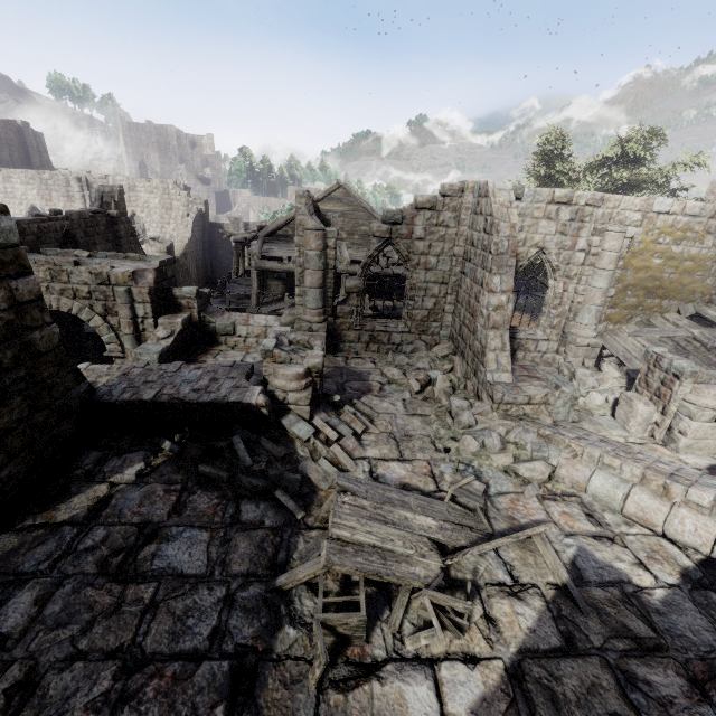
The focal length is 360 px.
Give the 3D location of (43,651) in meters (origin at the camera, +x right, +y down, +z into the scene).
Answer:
(-3.71, 3.46, 4.21)

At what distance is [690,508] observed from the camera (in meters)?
6.18

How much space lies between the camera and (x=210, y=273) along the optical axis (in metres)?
35.4

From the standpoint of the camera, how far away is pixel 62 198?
31.5 metres

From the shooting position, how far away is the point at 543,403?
29.6 feet

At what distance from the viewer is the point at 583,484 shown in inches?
284

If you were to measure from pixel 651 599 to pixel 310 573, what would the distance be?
510 cm

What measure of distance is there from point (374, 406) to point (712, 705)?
7.35 m

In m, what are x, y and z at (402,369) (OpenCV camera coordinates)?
(1.46, 0.39, 11.86)

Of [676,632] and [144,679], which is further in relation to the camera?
[676,632]

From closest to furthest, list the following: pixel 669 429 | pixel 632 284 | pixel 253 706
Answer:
pixel 253 706, pixel 669 429, pixel 632 284

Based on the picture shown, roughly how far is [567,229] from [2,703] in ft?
52.1

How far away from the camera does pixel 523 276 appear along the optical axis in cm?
2734

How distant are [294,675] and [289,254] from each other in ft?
55.4

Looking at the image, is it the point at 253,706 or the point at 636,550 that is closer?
the point at 253,706

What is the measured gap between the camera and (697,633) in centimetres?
493

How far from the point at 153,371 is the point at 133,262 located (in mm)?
6159

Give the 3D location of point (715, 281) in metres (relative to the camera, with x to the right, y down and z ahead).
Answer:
(13.05, -2.80, 13.07)

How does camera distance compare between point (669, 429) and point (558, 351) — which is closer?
point (669, 429)

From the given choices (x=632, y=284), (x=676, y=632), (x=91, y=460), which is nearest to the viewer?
(x=676, y=632)

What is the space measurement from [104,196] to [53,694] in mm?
22300

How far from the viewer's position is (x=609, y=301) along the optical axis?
42.5 ft

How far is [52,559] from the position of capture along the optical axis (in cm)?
527
